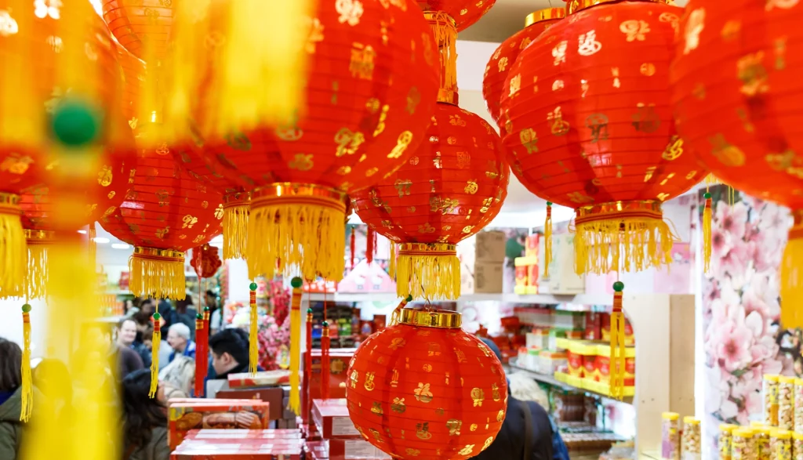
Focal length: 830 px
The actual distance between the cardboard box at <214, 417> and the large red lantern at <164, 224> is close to 5.0 feet.
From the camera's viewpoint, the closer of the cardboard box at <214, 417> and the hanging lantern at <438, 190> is the hanging lantern.
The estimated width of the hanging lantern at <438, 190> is 0.8 feet.
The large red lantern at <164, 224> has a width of 0.8 feet.
